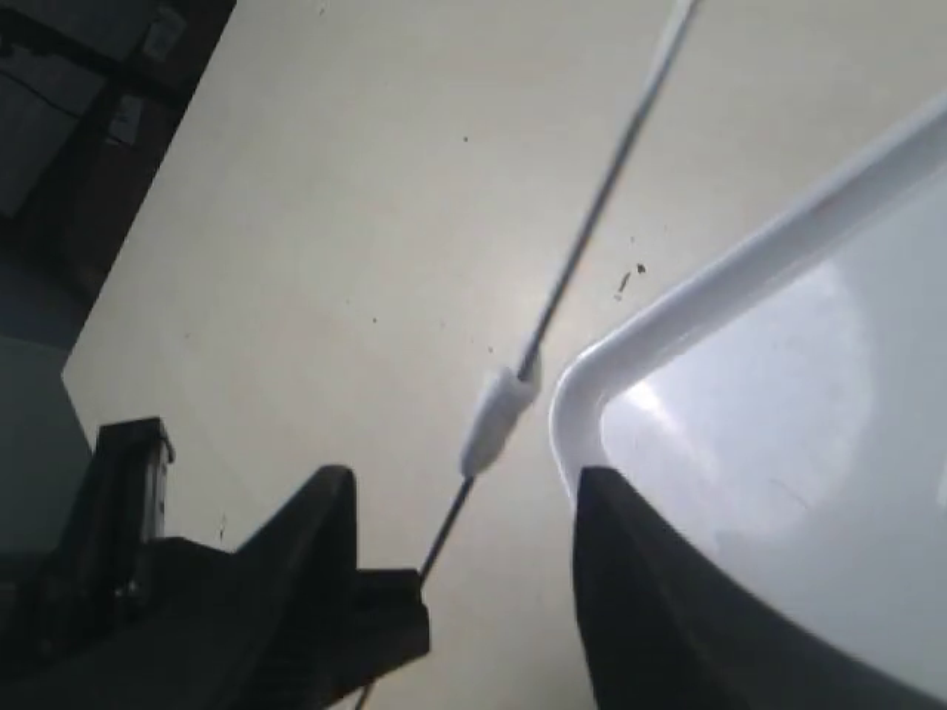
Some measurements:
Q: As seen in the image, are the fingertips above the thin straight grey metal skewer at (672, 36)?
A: No.
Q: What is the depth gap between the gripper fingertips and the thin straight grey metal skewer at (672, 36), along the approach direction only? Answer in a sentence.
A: The forward distance from the fingertips along the approach axis to the thin straight grey metal skewer at (672, 36) is 22cm.
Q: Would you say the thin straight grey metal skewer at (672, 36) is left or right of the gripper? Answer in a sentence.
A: With respect to the fingers, the thin straight grey metal skewer at (672, 36) is located on the right.
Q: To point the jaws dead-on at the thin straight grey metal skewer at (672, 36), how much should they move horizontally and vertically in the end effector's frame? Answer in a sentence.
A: The alignment correction needed for the thin straight grey metal skewer at (672, 36) in gripper coordinates is 9cm to the right and 8cm up.
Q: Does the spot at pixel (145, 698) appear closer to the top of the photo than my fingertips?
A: No.
